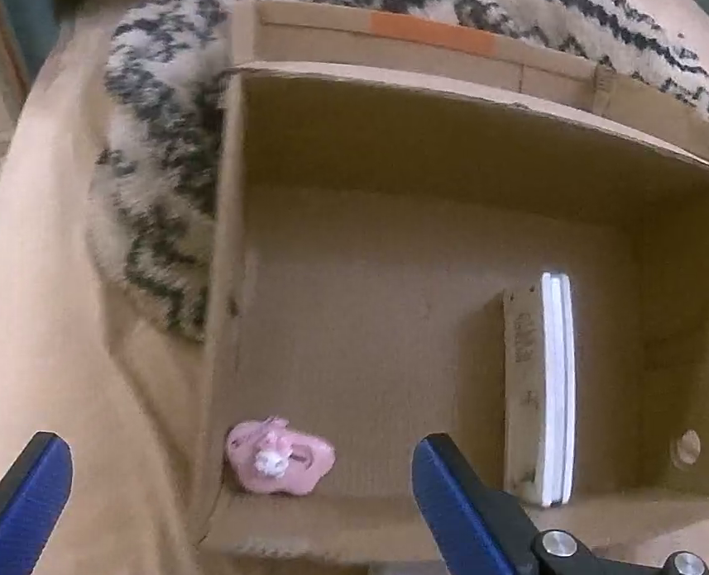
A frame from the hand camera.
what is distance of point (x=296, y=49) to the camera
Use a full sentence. Point (x=296, y=49) is at a depth of 350 millimetres.
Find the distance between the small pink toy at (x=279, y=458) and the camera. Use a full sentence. Measured from the camera, the small pink toy at (x=279, y=458) is 241 millimetres away.
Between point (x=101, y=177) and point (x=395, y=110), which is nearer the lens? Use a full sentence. Of point (x=395, y=110) and point (x=101, y=177), the one in front from the camera's view is point (x=395, y=110).
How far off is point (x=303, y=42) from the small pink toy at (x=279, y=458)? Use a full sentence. distance from the small pink toy at (x=279, y=458) to point (x=303, y=42) is roughly 288 millimetres
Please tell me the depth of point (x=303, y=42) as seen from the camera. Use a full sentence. From the viewpoint of this photo, point (x=303, y=42) is 349 millimetres away.
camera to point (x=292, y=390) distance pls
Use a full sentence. The estimated depth of point (x=292, y=390) from the camera is 269 millimetres.
